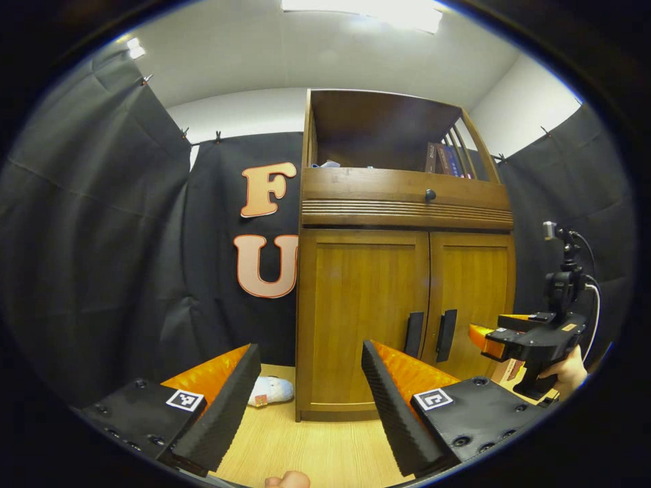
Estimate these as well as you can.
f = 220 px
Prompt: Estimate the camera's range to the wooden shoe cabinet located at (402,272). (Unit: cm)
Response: The z-distance from the camera to the wooden shoe cabinet located at (402,272) is 43.3 cm.

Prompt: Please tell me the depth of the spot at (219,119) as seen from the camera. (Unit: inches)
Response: Looking through the camera, the spot at (219,119) is about 46.8 in away.

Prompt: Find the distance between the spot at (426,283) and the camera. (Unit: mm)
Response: The spot at (426,283) is at a depth of 430 mm.

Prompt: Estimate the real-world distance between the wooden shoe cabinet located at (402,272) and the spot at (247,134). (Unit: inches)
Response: The straight-line distance between the wooden shoe cabinet located at (402,272) and the spot at (247,134) is 47.2 in.

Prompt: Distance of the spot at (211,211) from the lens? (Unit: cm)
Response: Along the camera's viewing axis, the spot at (211,211) is 96.0 cm out.

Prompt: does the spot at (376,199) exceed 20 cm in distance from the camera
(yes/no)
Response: yes

